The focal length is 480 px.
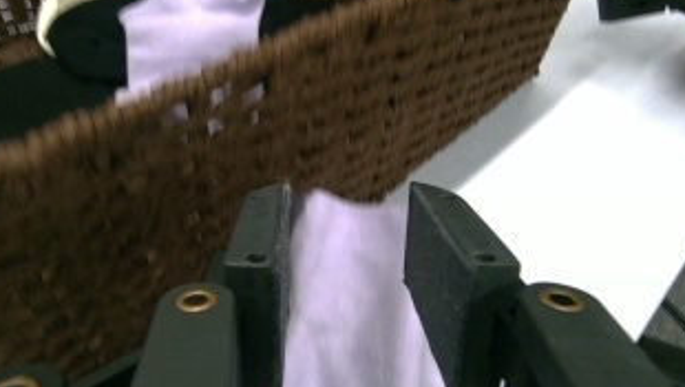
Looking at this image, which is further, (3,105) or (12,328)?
(3,105)

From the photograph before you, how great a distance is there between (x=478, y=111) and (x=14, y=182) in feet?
0.874

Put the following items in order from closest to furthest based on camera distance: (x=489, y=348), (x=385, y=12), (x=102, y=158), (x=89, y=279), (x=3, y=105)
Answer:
(x=489, y=348) < (x=102, y=158) < (x=89, y=279) < (x=385, y=12) < (x=3, y=105)

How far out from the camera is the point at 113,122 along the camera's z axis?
10.9 cm

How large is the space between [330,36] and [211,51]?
0.167 metres

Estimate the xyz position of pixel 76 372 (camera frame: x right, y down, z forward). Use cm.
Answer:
(-9.3, 6.3, 15.9)

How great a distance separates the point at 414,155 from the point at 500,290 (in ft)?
0.643

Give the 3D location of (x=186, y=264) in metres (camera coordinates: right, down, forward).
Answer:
(-0.056, 0.025, 0.167)

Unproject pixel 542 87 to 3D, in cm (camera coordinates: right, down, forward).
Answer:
(14.3, -7.6, 35.9)

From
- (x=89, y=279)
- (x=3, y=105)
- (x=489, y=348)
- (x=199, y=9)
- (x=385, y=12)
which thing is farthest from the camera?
(x=199, y=9)

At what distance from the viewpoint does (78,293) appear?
13.6 centimetres

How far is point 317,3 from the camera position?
373 mm

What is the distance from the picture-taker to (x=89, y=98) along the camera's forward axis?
0.268 meters

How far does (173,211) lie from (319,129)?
63mm

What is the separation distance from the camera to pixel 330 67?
0.162 meters

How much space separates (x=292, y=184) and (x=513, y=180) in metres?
0.156

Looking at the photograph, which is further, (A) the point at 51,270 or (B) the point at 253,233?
(A) the point at 51,270

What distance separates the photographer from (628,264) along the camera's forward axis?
0.260 m

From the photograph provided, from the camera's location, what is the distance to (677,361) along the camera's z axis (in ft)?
0.233

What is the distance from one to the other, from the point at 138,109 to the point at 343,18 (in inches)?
2.90

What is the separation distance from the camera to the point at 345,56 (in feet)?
0.542

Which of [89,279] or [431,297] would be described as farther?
[89,279]

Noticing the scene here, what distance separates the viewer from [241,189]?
0.166 m
